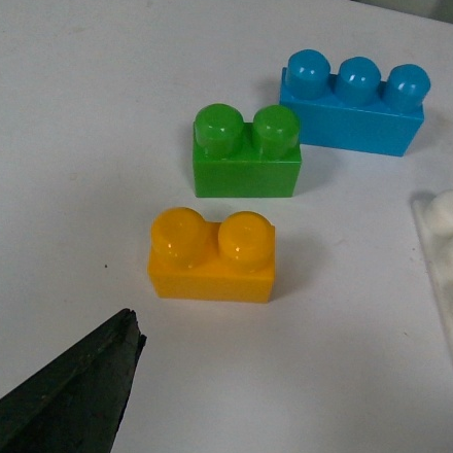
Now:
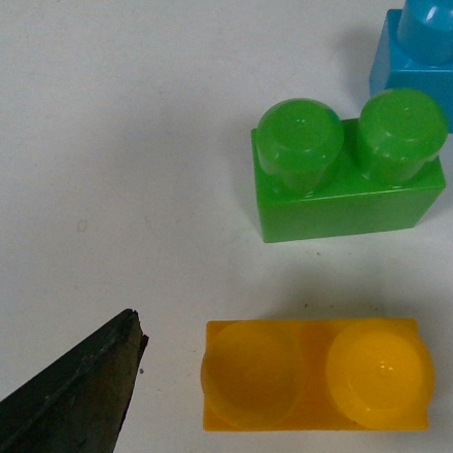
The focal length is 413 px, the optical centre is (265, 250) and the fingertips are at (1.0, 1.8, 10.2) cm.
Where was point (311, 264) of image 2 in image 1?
[224, 210]
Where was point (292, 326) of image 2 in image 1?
[204, 219]
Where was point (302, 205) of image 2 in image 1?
[219, 165]
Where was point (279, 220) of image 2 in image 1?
[205, 177]
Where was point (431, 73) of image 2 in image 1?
[304, 104]
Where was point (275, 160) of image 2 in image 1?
[204, 132]
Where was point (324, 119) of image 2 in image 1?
[233, 115]
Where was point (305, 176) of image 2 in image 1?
[221, 146]
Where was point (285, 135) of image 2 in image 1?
[211, 119]
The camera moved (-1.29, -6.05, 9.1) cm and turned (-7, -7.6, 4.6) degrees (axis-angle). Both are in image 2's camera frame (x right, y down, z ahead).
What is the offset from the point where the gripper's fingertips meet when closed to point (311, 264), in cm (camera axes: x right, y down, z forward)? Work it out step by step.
Same point in image 1: (224, 210)
Lens distortion: small
With the camera's turn undone = (224, 210) rotated by (7, 7.6, -4.6) degrees = (274, 160)
Disparity in y = 160 − 264 = -104 px
Pixels from centre = 160 − 250 = -90 px
Depth = (focal length × move down − pixels from centre × move ahead) / disparity = (413 × (-6.05) − (-90) × 9.1) / (-104) = (-2498.65 − (-819)) / (-104) = -1679.65 / (-104) = 16.2 cm
Right of the camera = (x − centre x) × depth / focal length = (311 − 265) × 16.2 / 413 = 1.8 cm
Down from the camera = (y − centre y) × depth / focal length = (264 − 250) × 16.2 / 413 = 0.5 cm
Offset = (right, down, depth) − fingertips = (1.8, 0.5, 16.2) − (1.0, 1.8, 10.2) = (0.8, -1.3, 6.0) cm
Between the fingers? no
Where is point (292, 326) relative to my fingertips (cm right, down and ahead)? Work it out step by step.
Same point in image 1: (204, 219)
Lens distortion: small
With the camera's turn undone = (204, 219) rotated by (7, 7.6, -4.6) degrees = (254, 171)
Disparity in y = 171 − 326 = -155 px
Pixels from centre = 171 − 250 = -79 px
Depth = (focal length × move down − pixels from centre × move ahead) / disparity = (413 × (-6.05) − (-79) × 9.1) / (-155) = (-2498.65 − (-718.9)) / (-155) = -1779.75 / (-155) = 11.5 cm
Right of the camera = (x − centre x) × depth / focal length = (292 − 265) × 11.5 / 413 = 0.8 cm
Down from the camera = (y − centre y) × depth / focal length = (326 − 250) × 11.5 / 413 = 2.1 cm
Offset = (right, down, depth) − fingertips = (0.8, 2.1, 11.5) − (1.0, 1.8, 10.2) = (-0.2, 0.3, 1.3) cm
Between the fingers? maybe
